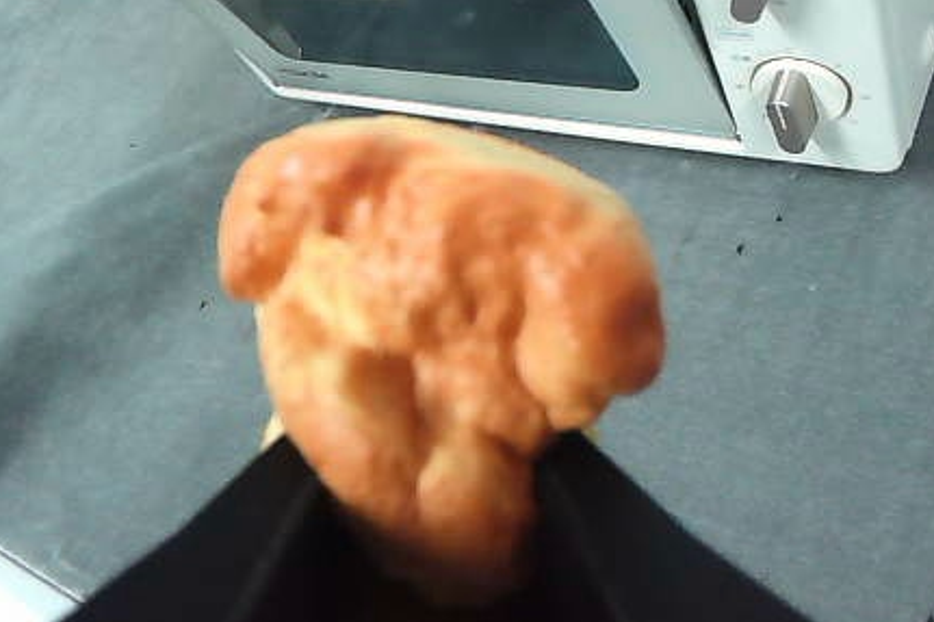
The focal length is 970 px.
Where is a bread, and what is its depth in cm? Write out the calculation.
Position in the image: (440, 319)
Edge pixels: (229, 190), (572, 429)
Span in the image = √((572 − 229)² + (429 − 190)²) = 418 px
Actual span ≈ 4.1 cm
Depth = focal length × actual span ÷ span in the image = 970 × 4.1 ÷ 418 = 9.5 cm
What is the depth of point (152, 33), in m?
0.763
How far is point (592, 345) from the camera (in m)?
0.088
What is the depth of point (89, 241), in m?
0.645
